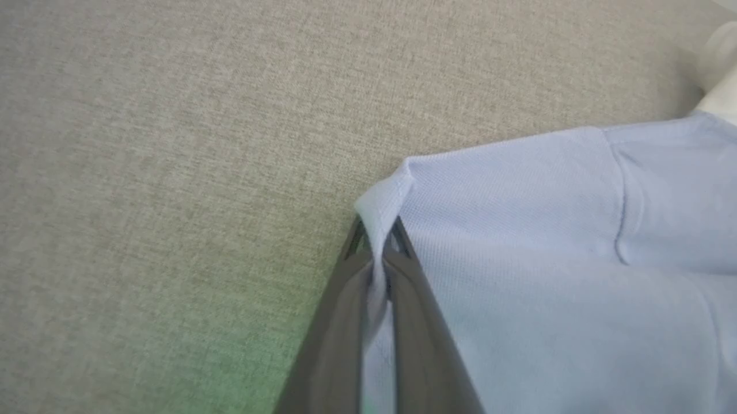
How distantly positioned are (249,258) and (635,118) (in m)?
0.190

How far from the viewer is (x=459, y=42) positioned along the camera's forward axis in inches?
5.28

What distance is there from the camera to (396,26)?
132mm

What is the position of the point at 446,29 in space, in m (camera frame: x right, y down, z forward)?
(0.038, -0.082, 0.136)

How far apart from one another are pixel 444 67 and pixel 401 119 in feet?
0.117

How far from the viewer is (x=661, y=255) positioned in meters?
0.117

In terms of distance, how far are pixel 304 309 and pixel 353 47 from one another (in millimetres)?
111

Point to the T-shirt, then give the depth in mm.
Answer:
[547, 276], 108 mm

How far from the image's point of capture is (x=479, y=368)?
0.327ft

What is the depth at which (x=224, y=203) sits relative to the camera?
10.1cm

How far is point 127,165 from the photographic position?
10.2 cm

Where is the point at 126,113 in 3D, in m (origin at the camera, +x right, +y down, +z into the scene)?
(-0.095, -0.033, 0.107)

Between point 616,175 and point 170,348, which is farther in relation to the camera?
point 616,175

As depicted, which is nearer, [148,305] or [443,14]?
[148,305]

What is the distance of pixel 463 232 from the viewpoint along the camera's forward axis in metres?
0.111

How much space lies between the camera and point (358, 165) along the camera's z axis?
11.0cm

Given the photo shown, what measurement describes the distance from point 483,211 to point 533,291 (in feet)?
0.117

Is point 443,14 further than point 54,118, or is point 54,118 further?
point 443,14
